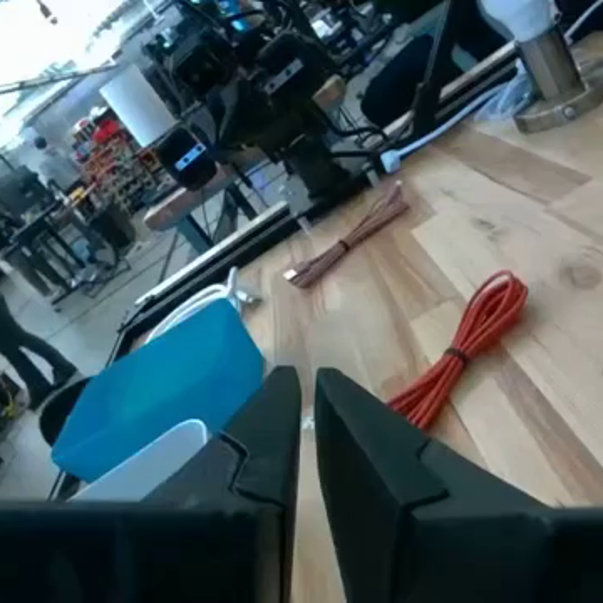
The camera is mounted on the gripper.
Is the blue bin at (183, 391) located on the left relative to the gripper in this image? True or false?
true
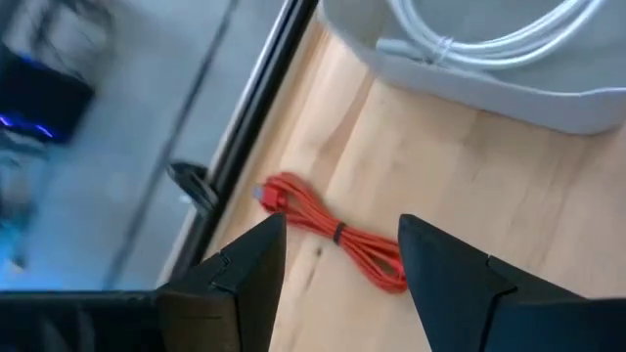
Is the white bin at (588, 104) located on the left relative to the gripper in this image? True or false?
false
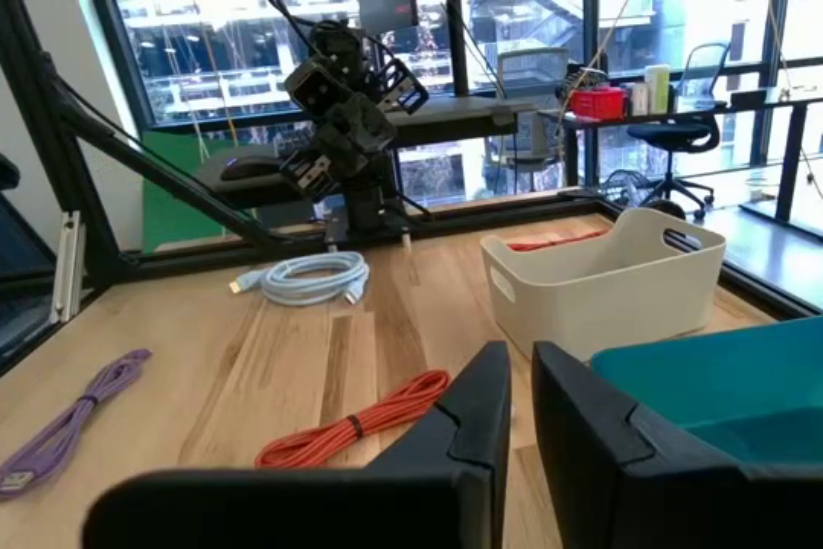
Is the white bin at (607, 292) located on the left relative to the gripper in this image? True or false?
false
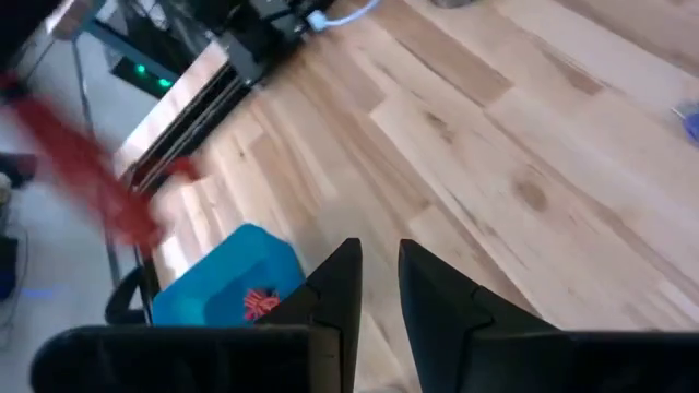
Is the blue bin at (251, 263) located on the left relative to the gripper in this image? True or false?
true
